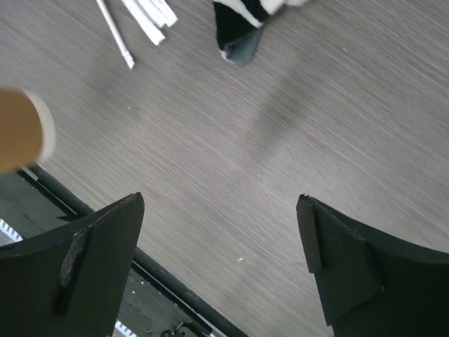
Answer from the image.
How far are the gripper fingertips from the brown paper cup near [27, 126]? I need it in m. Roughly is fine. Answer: 0.17 metres.
